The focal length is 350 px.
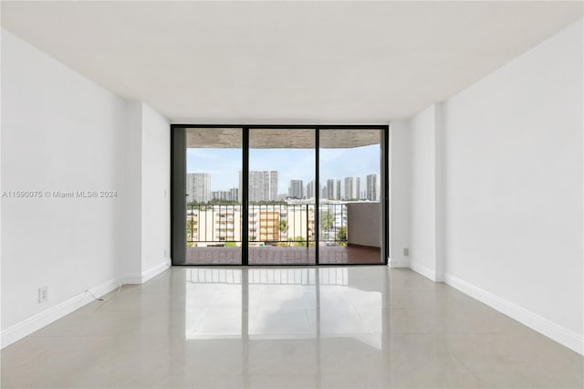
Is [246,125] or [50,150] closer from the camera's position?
[50,150]

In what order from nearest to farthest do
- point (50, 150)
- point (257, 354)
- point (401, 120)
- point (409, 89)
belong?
point (257, 354) → point (50, 150) → point (409, 89) → point (401, 120)

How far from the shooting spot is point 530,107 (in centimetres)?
296

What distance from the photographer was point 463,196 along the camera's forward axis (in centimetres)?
408

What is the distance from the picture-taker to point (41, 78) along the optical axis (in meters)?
2.98

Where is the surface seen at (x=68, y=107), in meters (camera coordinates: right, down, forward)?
(-2.15, -0.84, 3.36)

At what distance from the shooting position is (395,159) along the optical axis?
558 centimetres

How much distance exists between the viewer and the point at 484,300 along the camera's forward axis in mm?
3623

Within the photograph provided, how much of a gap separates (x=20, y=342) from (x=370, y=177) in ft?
16.2

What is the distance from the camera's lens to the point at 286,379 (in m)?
2.14

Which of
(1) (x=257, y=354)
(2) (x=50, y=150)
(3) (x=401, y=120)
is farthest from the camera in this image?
(3) (x=401, y=120)

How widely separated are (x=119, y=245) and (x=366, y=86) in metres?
3.52

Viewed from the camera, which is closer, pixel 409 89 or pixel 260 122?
pixel 409 89

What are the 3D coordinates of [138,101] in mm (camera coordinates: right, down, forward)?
(-1967, -1185, 4449)

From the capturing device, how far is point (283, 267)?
17.9ft

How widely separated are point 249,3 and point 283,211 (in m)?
4.90

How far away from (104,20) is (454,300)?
13.4 ft

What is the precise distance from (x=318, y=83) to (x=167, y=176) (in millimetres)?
3023

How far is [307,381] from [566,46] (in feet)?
9.87

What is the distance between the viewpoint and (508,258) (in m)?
3.26

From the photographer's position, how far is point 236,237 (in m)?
6.44

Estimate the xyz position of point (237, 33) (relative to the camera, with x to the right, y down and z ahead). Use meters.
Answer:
(-0.41, -1.20, 2.60)

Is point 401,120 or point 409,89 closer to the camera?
point 409,89
